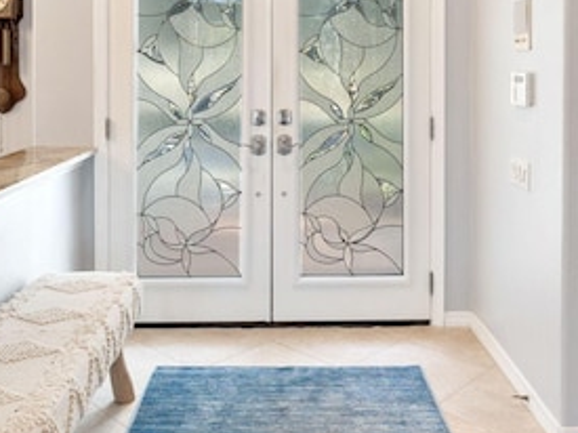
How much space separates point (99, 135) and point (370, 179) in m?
1.37

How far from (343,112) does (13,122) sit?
86.2 inches

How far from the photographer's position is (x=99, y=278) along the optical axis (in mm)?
2734

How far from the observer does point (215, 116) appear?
144 inches

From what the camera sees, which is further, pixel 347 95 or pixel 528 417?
pixel 347 95

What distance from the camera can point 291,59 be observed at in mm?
3596

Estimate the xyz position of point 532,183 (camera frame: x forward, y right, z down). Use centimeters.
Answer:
(274, 92, -13)

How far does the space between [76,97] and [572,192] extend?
238cm

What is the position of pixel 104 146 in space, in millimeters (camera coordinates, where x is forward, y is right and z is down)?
(3648, -915, -357)

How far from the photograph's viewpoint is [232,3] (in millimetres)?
3568

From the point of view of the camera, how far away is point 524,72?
109 inches

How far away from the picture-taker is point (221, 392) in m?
3.04

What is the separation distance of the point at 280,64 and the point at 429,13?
789 mm

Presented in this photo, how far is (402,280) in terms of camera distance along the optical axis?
12.4 feet

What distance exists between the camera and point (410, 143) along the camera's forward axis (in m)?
3.67

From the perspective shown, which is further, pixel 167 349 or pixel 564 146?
pixel 167 349

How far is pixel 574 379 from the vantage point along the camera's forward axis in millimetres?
2531

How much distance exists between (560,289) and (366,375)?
1.00m

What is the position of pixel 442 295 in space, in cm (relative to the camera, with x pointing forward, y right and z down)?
(376, 78, 39)

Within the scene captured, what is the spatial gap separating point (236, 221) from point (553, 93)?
1780mm

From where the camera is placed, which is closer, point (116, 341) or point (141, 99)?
point (116, 341)
